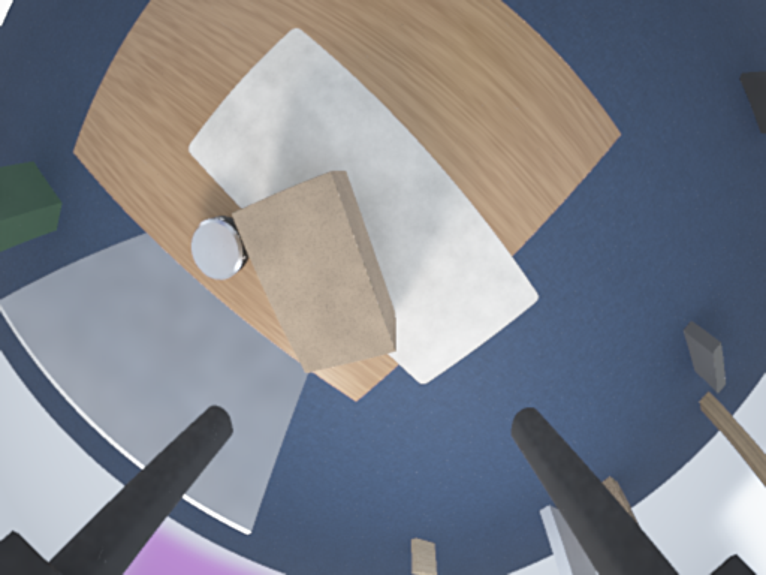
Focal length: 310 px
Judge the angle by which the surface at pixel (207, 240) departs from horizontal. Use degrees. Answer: 0
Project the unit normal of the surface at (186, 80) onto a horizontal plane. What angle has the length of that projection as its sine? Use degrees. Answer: 0
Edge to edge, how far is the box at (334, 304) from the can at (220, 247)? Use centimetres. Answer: 4
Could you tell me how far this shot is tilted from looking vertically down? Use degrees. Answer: 21
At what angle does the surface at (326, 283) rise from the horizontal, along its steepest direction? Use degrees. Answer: 0
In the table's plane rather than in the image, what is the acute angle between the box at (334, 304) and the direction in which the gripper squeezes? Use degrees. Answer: 72
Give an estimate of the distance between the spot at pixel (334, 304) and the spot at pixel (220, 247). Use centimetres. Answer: 18
